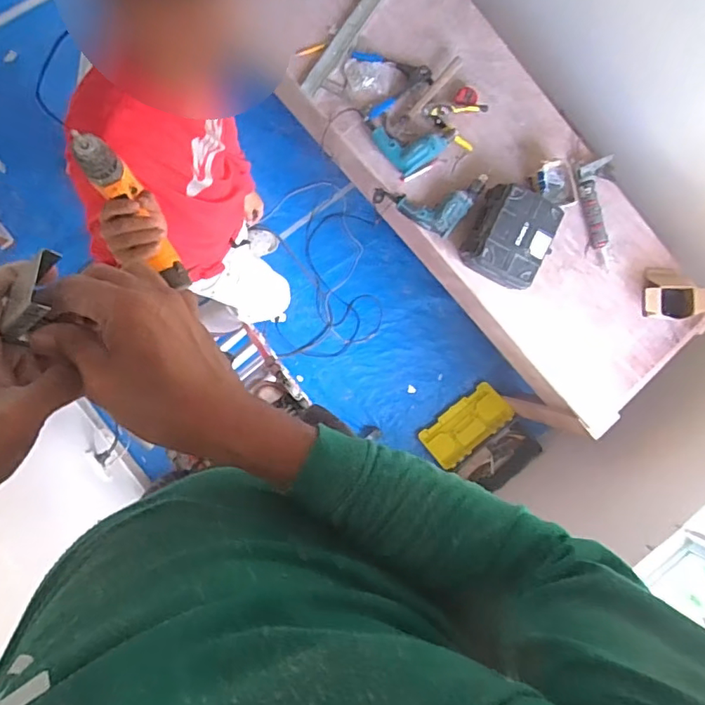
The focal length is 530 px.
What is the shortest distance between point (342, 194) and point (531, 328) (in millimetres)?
938

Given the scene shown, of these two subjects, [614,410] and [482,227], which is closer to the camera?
[482,227]

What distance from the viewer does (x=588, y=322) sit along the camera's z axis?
168.7cm

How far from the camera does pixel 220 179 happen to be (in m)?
1.113

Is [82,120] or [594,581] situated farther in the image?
[82,120]

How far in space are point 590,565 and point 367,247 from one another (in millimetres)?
1963

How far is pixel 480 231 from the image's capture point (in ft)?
5.081

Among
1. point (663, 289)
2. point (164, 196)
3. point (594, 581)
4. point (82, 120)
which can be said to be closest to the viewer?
point (594, 581)

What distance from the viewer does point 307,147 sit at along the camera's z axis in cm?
206.1

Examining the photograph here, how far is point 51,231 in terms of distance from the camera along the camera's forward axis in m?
2.017

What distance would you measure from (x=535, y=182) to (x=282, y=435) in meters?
1.503

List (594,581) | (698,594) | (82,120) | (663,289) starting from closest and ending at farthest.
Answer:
(594,581)
(82,120)
(698,594)
(663,289)

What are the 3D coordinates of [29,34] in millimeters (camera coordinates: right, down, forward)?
(-1216, -1197, 1999)

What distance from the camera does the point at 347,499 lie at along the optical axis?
33.2 centimetres

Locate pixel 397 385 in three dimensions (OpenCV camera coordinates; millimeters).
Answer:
(190, 139, 2265)

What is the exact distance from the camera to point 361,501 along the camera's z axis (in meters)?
0.334

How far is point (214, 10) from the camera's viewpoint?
2.474 feet

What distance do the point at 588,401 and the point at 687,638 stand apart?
1.581m

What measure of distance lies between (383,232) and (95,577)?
1.984 meters

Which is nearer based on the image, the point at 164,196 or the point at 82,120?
the point at 82,120

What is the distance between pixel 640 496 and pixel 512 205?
92.2 centimetres

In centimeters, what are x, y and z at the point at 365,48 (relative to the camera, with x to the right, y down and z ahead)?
(3.8, -87.7, 153.2)

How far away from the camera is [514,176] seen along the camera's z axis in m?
1.533
